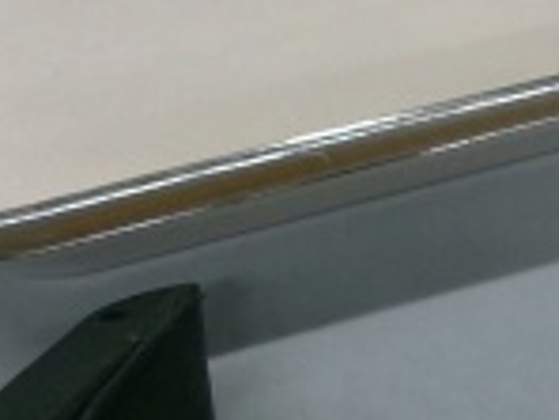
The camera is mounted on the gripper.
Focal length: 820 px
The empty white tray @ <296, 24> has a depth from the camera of 149 mm.
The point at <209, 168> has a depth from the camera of 101 mm.
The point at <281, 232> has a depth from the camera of 132 mm.
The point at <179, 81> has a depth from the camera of 143 mm.
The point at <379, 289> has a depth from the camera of 124 mm.
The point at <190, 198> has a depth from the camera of 101 mm.
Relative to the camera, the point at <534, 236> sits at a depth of 123 mm.
